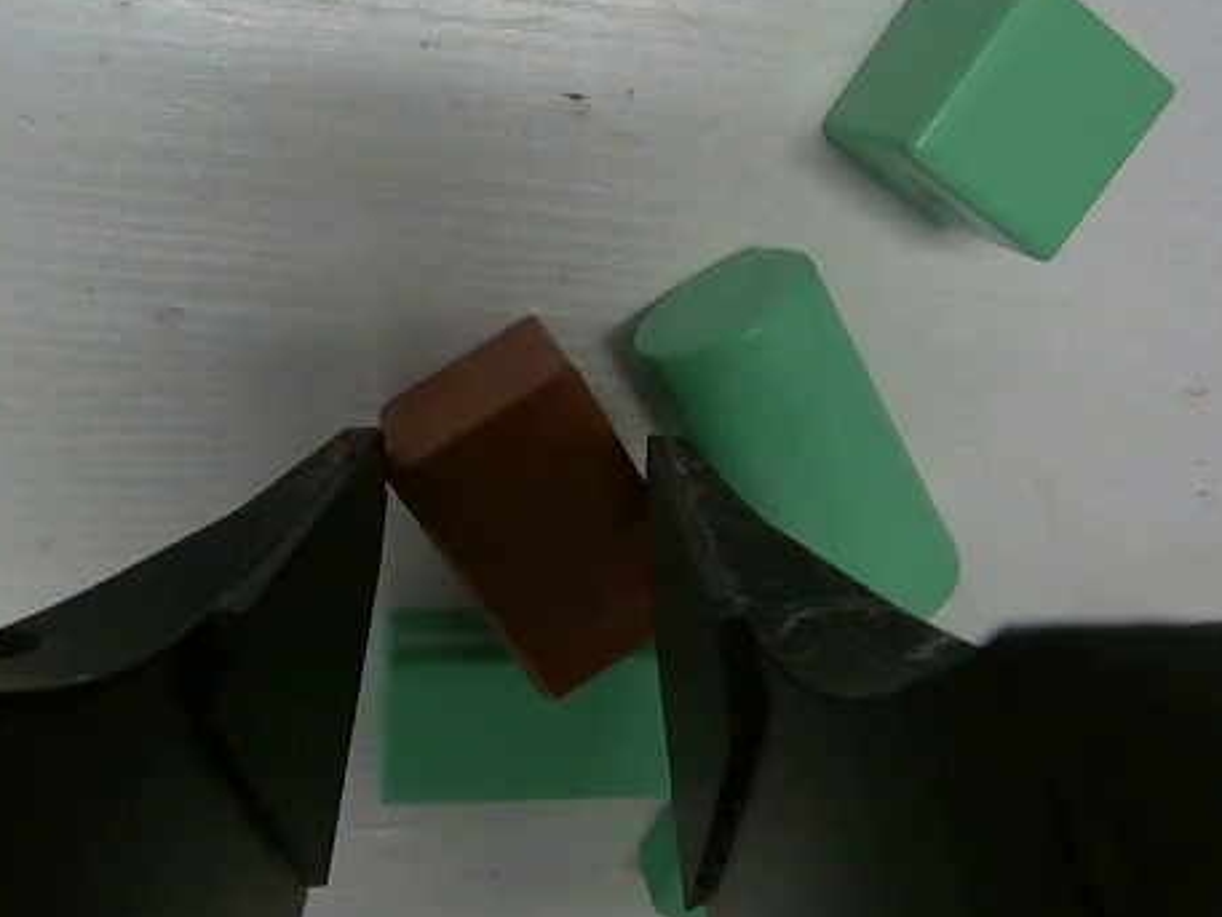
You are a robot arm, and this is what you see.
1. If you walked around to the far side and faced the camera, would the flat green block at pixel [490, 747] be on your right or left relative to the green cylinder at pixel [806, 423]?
Right
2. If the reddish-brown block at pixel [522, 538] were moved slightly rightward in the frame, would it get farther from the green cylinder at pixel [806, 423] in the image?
No
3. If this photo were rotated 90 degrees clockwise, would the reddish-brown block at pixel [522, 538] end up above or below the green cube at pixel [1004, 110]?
Above
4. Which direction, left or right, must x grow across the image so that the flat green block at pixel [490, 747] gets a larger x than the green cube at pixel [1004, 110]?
Left
